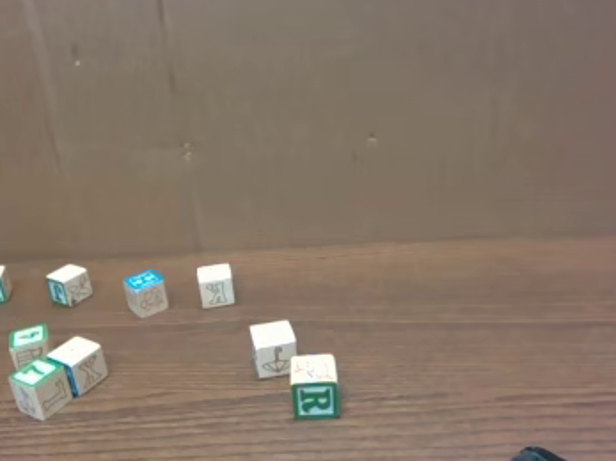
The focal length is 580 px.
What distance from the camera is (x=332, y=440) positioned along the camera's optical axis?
1.182 ft

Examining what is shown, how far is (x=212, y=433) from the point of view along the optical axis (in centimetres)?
37.1

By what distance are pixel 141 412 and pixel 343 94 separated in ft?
1.184

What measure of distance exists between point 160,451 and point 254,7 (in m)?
0.413

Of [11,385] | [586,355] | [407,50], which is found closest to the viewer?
[11,385]

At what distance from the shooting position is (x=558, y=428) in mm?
363

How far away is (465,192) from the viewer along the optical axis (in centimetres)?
61.7

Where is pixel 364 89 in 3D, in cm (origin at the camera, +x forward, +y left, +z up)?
(58.5, -5.3, 13.7)

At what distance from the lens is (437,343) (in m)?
0.456

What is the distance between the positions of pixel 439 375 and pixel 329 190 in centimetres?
26.2

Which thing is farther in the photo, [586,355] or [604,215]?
[604,215]

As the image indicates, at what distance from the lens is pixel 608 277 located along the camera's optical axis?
0.535 m

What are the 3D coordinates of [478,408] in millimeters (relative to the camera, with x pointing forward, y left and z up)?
(384, -109, -116)

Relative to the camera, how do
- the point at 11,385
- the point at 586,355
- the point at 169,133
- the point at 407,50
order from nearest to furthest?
the point at 11,385 < the point at 586,355 < the point at 407,50 < the point at 169,133

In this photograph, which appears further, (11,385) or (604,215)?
(604,215)

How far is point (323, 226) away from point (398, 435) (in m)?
0.309

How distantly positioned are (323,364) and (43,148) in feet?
1.421

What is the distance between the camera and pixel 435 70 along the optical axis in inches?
22.65

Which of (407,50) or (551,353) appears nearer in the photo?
(551,353)

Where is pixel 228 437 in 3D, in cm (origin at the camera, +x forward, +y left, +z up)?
(36.7, 5.3, -13.6)

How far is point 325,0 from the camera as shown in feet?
1.824

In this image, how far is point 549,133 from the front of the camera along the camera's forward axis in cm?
59.2

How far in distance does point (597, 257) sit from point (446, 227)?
0.458 ft
